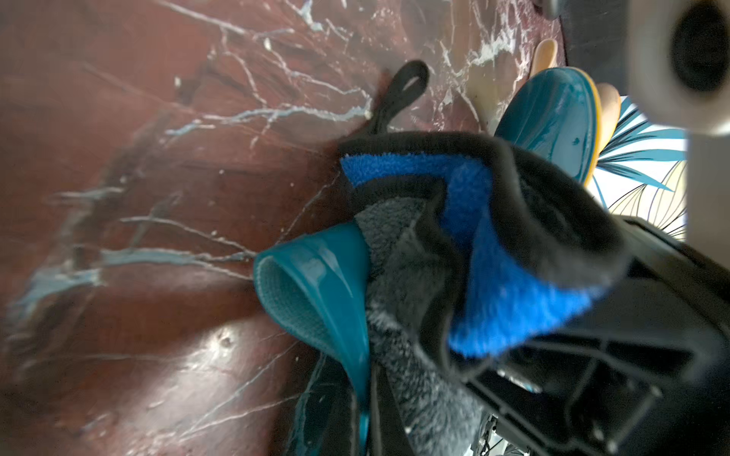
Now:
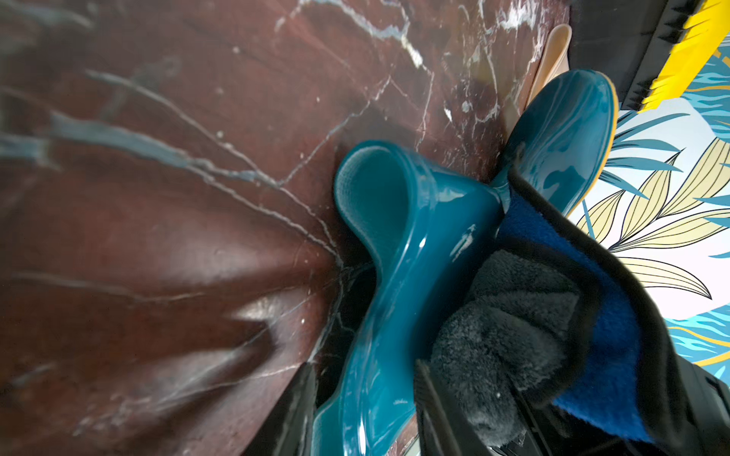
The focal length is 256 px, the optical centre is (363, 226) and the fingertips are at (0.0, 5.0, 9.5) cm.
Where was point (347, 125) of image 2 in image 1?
[320, 196]
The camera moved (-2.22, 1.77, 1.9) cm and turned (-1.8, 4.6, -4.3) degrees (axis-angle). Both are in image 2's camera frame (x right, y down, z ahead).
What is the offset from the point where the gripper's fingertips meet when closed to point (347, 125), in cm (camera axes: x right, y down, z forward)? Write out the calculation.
Match in image 1: (320, 196)
Lens distortion: small
Corrected for the turn = (320, 196) rotated by (1.8, -4.6, 4.3) degrees = (301, 183)
Shift in y = 183 - 125 = 58 px
Pixels from centre = 183 - 226 = -43 px
Depth = (focal length · move down - pixels from centre · move ahead) / shift = (256 · 1.77 - (-43) · 1.9) / 58 = (453.12 - (-81.7)) / 58 = 534.82 / 58 = 9.2 cm
Right of the camera ≈ -0.6 cm
Down from the camera ≈ -3.4 cm
From the fingertips = (right, down, depth) - fingertips = (-0.6, -3.4, 9.2) - (0.0, 5.0, 9.5) = (-0.6, -8.4, -0.3) cm
Would closing now pinch that exact spot? no
